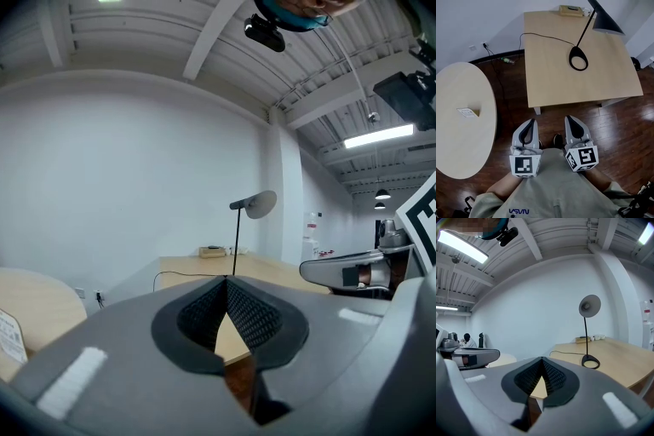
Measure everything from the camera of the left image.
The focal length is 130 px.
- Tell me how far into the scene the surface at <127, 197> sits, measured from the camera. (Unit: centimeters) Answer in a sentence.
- The surface at <127, 197> has a depth from the camera of 92.5 centimeters.
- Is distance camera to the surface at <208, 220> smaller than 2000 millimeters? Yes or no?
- yes
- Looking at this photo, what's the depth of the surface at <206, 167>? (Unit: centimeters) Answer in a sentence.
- The depth of the surface at <206, 167> is 123.9 centimeters.
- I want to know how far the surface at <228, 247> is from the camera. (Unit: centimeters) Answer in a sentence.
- The distance from the camera to the surface at <228, 247> is 128.0 centimeters.
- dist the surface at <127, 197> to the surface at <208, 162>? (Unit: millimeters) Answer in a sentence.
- The distance of the surface at <127, 197> from the surface at <208, 162> is about 822 millimeters.
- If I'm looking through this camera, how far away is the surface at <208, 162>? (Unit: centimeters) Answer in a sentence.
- The surface at <208, 162> has a depth from the camera of 124.6 centimeters.
